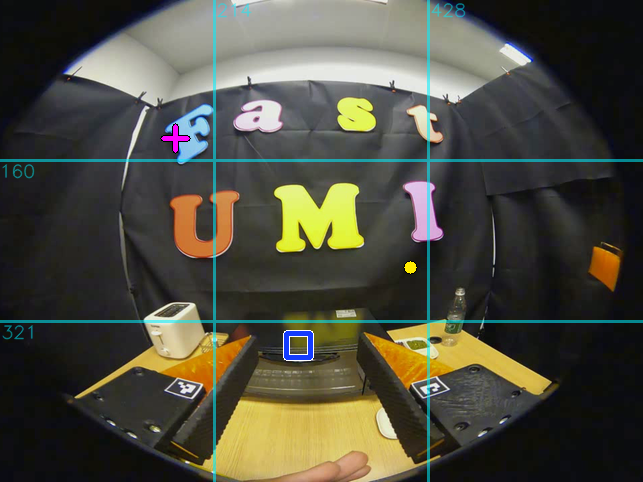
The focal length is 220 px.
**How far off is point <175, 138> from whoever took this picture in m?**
0.721

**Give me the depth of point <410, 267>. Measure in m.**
0.783

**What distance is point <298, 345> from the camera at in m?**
0.322

